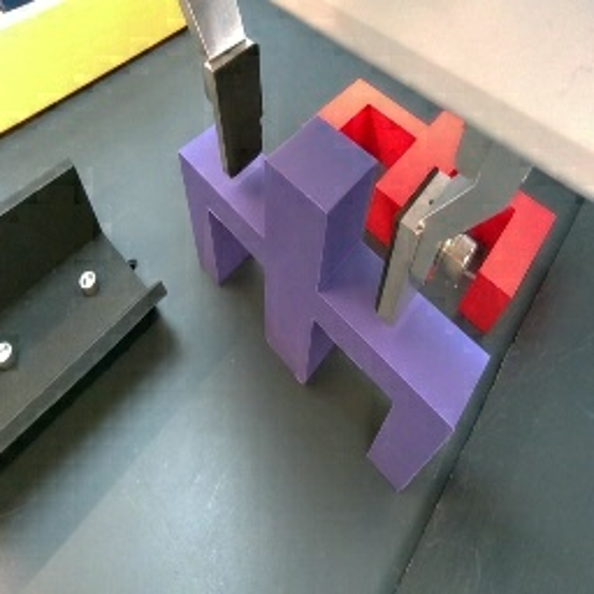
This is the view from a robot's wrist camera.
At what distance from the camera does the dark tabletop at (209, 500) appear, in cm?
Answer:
17.5
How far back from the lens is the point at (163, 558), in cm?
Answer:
16.4
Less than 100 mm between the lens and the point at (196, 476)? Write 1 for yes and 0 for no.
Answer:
0
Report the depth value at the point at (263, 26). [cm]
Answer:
37.2
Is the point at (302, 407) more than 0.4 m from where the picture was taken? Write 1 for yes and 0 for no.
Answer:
0
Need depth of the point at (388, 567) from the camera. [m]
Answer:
0.166
